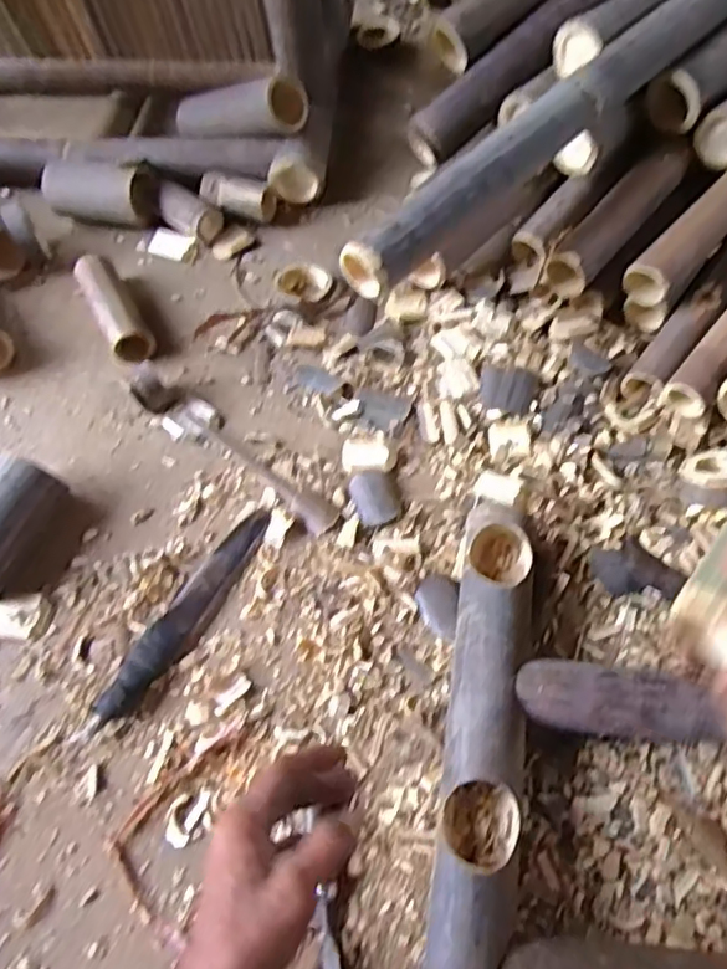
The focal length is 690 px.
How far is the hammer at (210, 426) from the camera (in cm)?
79.2
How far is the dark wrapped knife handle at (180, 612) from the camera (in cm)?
71.2
